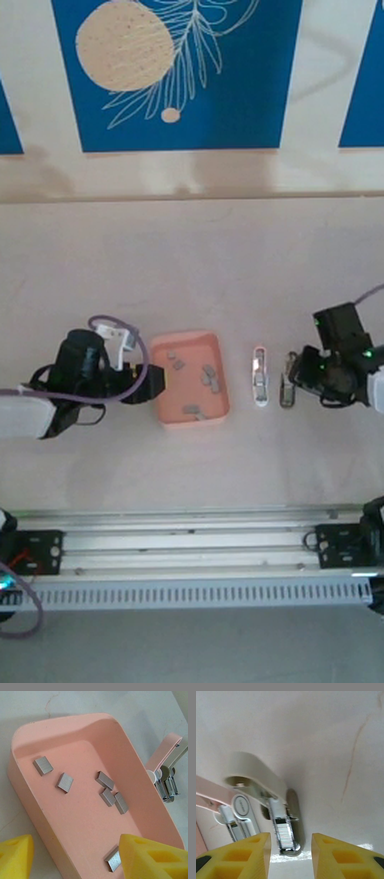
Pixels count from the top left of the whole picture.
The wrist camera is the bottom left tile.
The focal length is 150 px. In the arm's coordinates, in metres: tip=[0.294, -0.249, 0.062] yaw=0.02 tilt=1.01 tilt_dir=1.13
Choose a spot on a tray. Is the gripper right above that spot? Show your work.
Tray: pixel (38, 820)
Where the gripper would land: (51, 844)
Offset right in the picture ≈ -0.017 m
Offset up in the picture ≈ 0.014 m
Picture right, in the arm's axes = (cos(yaw), sin(yaw)) = (cos(0.02), sin(0.02)) = (1.000, 0.020)
Picture up, in the arm's axes = (-sin(yaw), cos(yaw)) = (-0.020, 1.000)
Move = offset right · picture right + offset up · picture up = -0.017 · (1.000, 0.020) + 0.014 · (-0.020, 1.000) = (-0.017, 0.014) m
New position = tip + move = (0.294, -0.249) + (-0.017, 0.014) = (0.277, -0.235) m
Distance to move = √((-0.017)² + 0.014²) = 0.022 m
Lined up (within 0.02 m)? 0.022 ≥ 0.02, so no
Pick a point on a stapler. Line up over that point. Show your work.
Stapler: pixel (166, 777)
Where the gripper would land: (51, 844)
Offset right in the picture ≈ 0.201 m
Offset up in the picture ≈ 0.107 m
Picture right, in the arm's axes = (cos(yaw), sin(yaw)) = (cos(0.02), sin(0.02)) = (1.000, 0.020)
Picture up, in the arm's axes = (-sin(yaw), cos(yaw)) = (-0.020, 1.000)
Move = offset right · picture right + offset up · picture up = 0.201 · (1.000, 0.020) + 0.107 · (-0.020, 1.000) = (0.199, 0.111) m
New position = tip + move = (0.294, -0.249) + (0.199, 0.111) = (0.493, -0.138) m
Distance to move = √(0.199² + 0.111²) = 0.228 m
Lined up already (within 0.02 m)? 0.228 ≥ 0.02, so no
